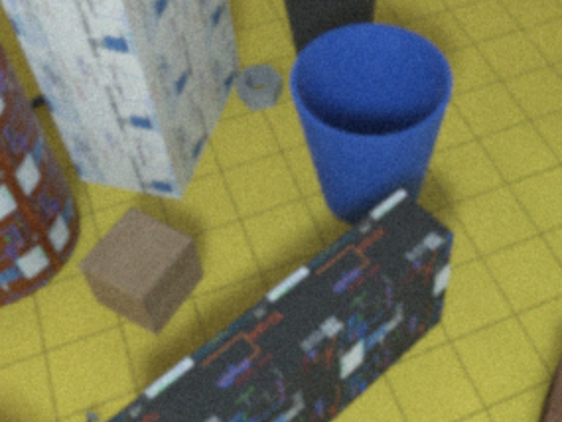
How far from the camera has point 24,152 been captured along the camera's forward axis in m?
0.40

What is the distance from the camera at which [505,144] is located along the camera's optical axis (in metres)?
0.49

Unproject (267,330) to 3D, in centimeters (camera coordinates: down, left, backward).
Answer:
(4.8, 0.5, -33.8)

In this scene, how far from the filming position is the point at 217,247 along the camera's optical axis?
0.46 meters

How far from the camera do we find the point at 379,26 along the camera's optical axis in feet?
1.39

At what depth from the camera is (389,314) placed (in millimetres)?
364

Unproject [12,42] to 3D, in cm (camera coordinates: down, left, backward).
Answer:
(-11.6, 18.1, -57.4)

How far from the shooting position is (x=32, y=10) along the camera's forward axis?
38.6 centimetres

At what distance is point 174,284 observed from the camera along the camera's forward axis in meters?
0.43

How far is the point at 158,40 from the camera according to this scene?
16.05 inches

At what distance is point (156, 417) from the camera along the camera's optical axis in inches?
12.70

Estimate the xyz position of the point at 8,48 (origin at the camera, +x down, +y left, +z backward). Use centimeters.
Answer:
(-11.1, 18.2, -57.1)
